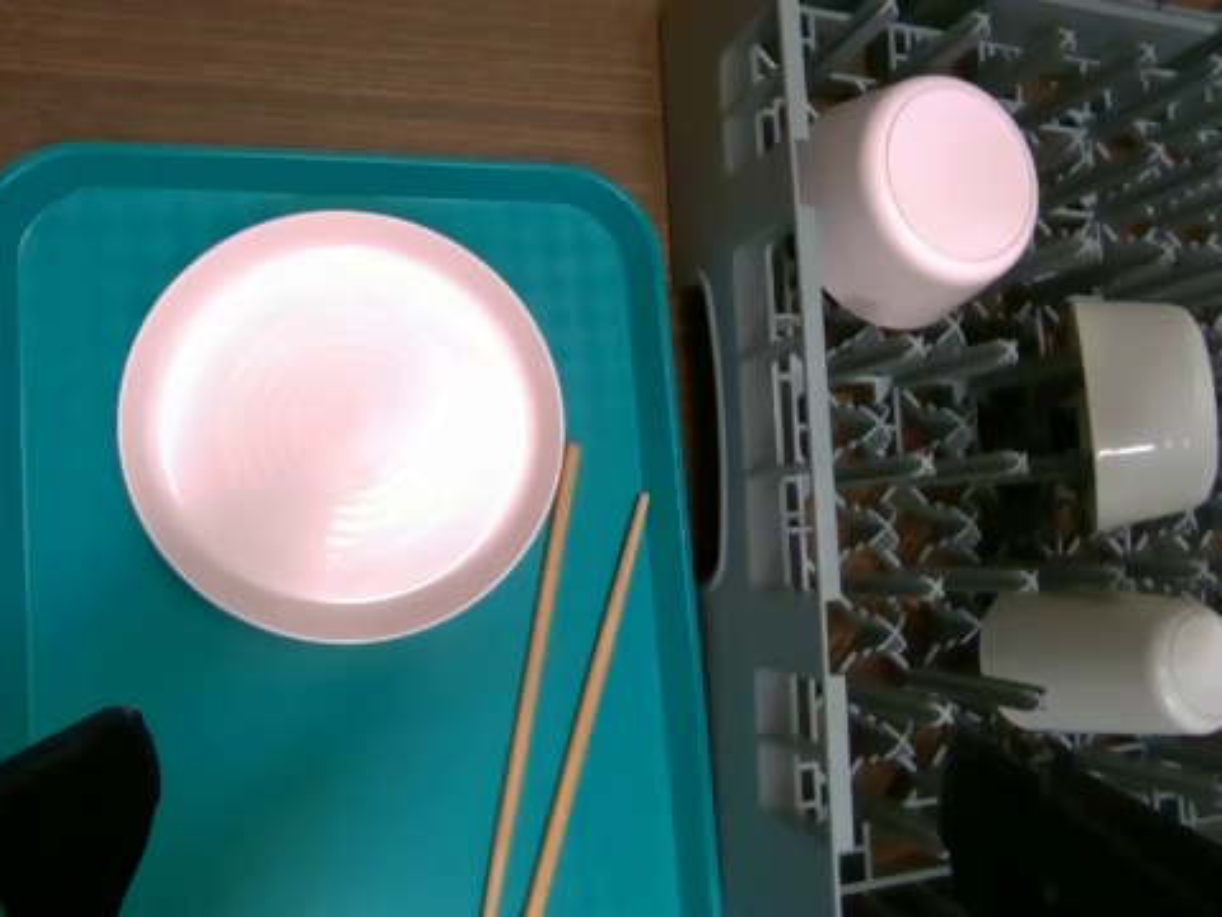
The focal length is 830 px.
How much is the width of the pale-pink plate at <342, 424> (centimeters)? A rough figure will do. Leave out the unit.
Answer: 19
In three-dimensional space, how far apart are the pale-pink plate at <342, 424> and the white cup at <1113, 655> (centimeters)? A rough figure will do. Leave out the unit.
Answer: 36
